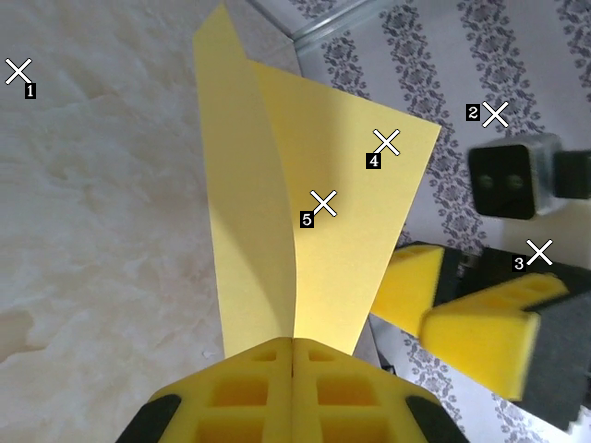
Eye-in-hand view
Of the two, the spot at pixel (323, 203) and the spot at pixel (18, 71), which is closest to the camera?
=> spot at pixel (323, 203)
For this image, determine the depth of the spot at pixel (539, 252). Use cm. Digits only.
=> 19.0
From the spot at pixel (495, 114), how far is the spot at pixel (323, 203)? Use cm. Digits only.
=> 67.5
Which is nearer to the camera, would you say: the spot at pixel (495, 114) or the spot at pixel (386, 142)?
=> spot at pixel (386, 142)
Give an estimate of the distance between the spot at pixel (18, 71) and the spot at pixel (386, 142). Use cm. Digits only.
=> 25.7
